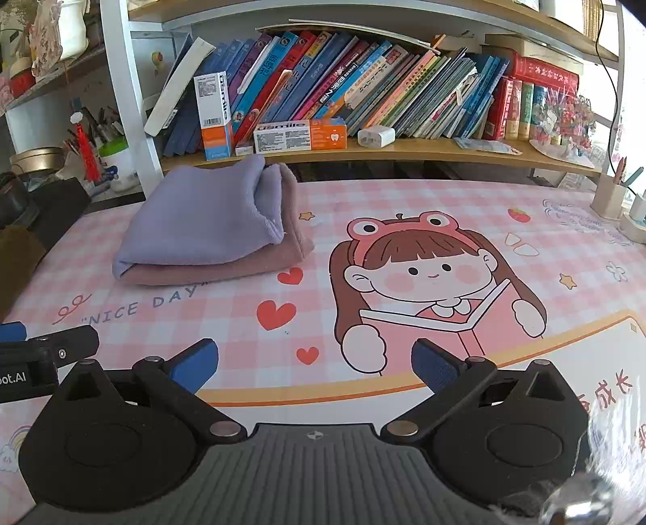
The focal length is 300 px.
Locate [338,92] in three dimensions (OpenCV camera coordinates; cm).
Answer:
(4.4, -28.7, 42.9)

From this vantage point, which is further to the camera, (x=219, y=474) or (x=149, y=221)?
(x=149, y=221)

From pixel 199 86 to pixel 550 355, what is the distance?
1.752ft

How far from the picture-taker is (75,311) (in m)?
0.260

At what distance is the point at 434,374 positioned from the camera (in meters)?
0.101

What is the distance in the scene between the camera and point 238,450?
4.9cm

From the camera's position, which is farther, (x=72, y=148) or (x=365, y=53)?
(x=72, y=148)

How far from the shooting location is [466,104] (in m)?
0.438

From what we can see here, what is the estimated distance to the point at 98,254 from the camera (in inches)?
13.45

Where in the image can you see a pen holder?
(610,198)

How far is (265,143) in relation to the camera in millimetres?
432

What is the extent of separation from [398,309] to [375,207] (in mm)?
172

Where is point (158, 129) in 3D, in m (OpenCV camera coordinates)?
(-0.224, -0.204, 0.365)

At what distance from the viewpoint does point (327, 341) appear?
0.224 meters

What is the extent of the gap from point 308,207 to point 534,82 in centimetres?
56.3

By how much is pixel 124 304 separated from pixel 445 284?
318 millimetres

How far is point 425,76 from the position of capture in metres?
0.411

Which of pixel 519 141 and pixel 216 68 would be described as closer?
pixel 216 68
